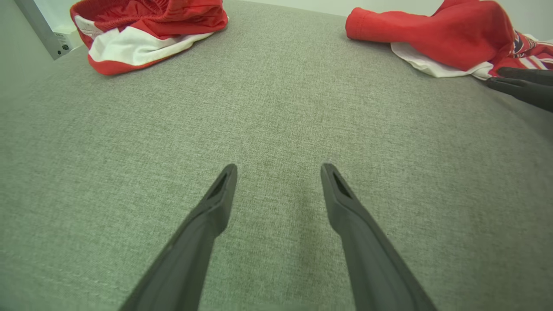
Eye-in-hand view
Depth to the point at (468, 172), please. 14.6 cm
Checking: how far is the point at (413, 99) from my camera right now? 18.3 cm
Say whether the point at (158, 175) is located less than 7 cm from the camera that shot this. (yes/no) no
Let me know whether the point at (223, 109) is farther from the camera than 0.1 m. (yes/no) yes
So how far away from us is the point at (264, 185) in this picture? 13.6 cm
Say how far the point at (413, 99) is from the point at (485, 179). 8.3 cm
